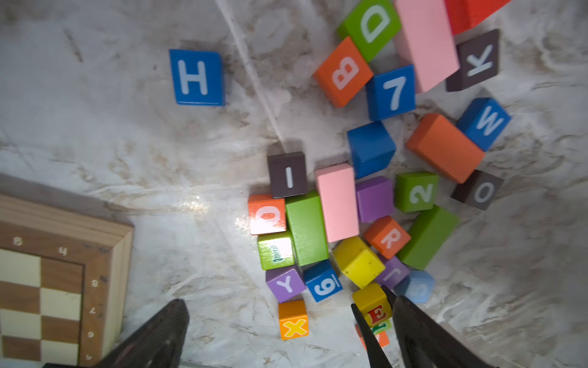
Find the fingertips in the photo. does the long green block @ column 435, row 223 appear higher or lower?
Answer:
higher
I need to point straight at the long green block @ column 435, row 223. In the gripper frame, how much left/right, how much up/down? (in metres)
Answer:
right by 0.134 m and down by 0.022 m
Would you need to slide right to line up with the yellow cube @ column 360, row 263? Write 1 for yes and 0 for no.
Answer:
1
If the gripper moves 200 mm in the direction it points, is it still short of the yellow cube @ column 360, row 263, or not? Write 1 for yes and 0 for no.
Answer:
0
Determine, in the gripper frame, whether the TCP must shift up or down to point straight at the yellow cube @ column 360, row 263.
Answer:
down
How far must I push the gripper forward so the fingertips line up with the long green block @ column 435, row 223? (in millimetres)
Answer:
about 95 mm
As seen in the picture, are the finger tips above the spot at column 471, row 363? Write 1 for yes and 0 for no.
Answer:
1
